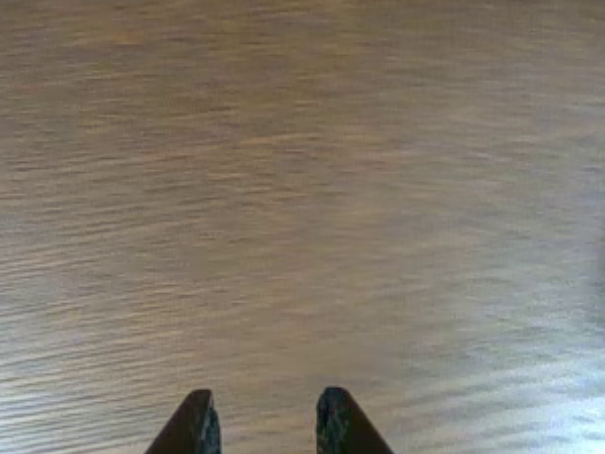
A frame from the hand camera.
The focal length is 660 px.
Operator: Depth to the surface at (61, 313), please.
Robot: approx. 17.5 cm
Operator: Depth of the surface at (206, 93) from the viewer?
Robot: approx. 15.8 cm
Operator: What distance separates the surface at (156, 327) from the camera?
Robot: approx. 17.9 cm
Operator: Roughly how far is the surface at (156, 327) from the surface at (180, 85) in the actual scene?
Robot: approx. 6.6 cm
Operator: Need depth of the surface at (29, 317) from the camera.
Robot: approx. 17.5 cm
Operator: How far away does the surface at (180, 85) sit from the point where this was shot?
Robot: approx. 15.7 cm
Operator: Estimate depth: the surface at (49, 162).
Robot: approx. 16.1 cm
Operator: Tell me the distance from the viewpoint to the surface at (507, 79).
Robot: approx. 16.3 cm
